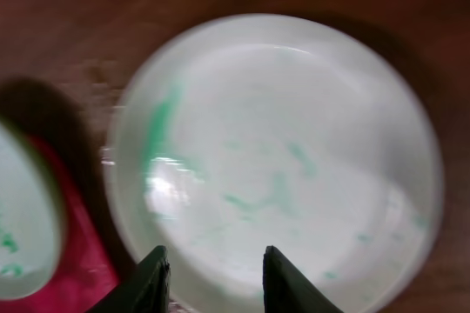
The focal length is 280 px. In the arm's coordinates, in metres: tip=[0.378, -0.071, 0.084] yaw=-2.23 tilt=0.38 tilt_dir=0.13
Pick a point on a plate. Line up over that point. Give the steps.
Plate: pixel (273, 151)
Where the gripper would land: (254, 189)
Offset right in the picture ~ 0.010 m
Offset up in the picture ~ 0.024 m
Picture right, in the arm's axes = (cos(yaw), sin(yaw)) = (cos(-2.23), sin(-2.23)) = (-0.612, -0.790)
Picture up, in the arm's axes = (-sin(yaw), cos(yaw)) = (0.790, -0.612)
Move = offset right * picture right + offset up * picture up = 0.010 * (-0.612, -0.790) + 0.024 * (0.790, -0.612) = (0.013, -0.023) m
Goal = tip + move = (0.378, -0.071) + (0.013, -0.023) = (0.391, -0.094) m
Distance to move = sqrt(0.013**2 + (-0.023)**2) = 0.026 m
Lined up before moving (within 0.02 m)? 0.026 >= 0.02, so no
